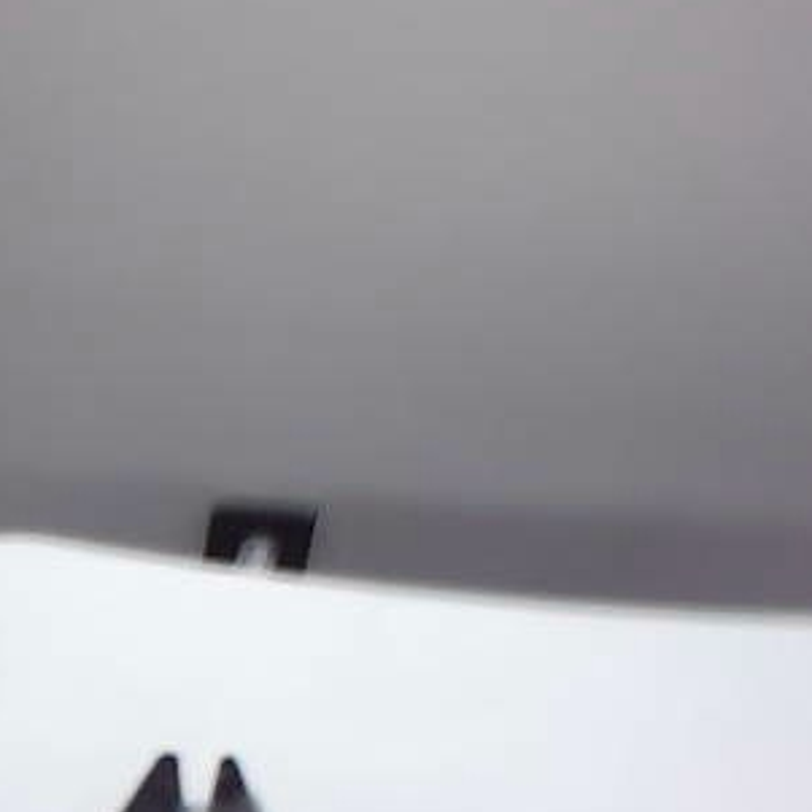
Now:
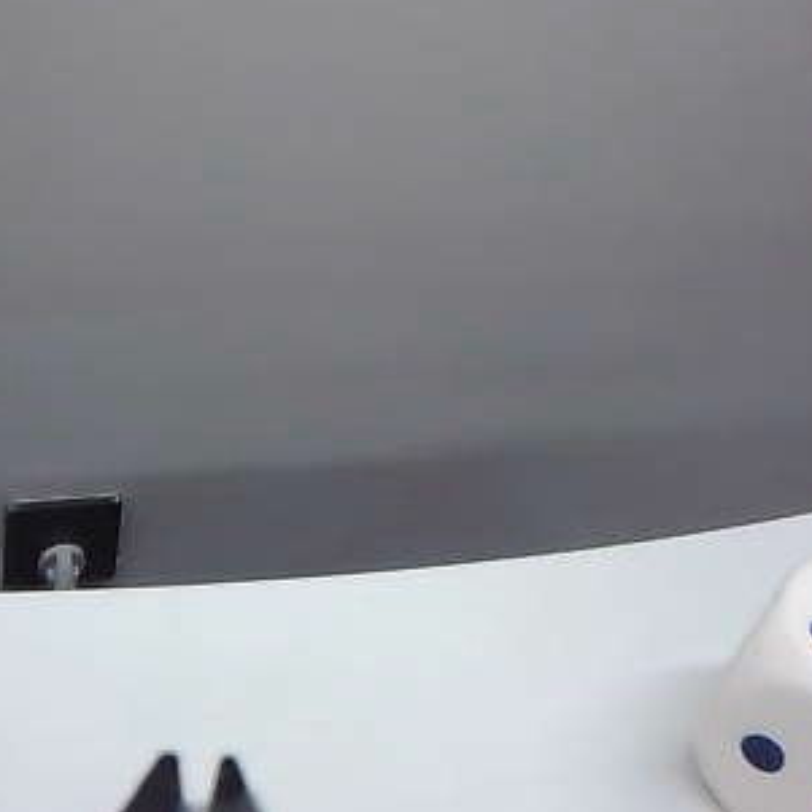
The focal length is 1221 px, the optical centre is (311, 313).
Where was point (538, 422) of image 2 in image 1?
[733, 494]
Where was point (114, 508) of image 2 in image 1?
[310, 515]
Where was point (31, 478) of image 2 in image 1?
[232, 475]
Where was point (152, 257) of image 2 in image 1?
[375, 287]
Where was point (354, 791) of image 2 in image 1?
[506, 796]
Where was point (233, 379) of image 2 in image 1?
[435, 410]
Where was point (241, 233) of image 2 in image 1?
[461, 274]
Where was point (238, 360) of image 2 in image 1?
[443, 392]
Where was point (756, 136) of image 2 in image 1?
out of view
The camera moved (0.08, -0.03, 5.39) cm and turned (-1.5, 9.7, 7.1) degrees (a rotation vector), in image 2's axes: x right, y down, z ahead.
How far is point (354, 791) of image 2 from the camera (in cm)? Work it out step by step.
In image 1: (506, 796)
Lens distortion: small
With the camera's turn undone = (506, 796) rotated by (1.5, -9.7, -7.1) degrees = (352, 738)
Shift in y = 738 − 791 = -53 px
Pixels from centre = 738 − 313 = 425 px
Depth = (focal length × move down − pixels from centre × move ahead) / shift = (1221 × (-0.03) − 425 × 5.39) / (-53) = (-36.63 − 2290.75) / (-53) = -2327.38 / (-53) = 43.9 cm
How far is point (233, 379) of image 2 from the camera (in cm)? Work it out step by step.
In image 1: (435, 410)
Lens distortion: small
With the camera's turn undone = (435, 410) rotated by (1.5, -9.7, -7.1) degrees = (237, 374)
Shift in y = 374 − 379 = -5 px, too small to triangulate
Depth ≈ 90.3 cm
